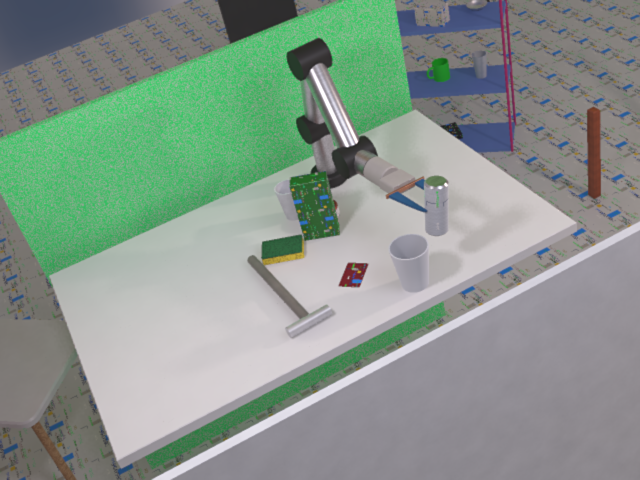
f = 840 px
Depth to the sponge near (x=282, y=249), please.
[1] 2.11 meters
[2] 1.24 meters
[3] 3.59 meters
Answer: [1]
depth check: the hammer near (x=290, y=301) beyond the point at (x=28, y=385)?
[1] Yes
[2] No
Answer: [2]
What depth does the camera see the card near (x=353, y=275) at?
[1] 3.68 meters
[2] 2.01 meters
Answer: [2]
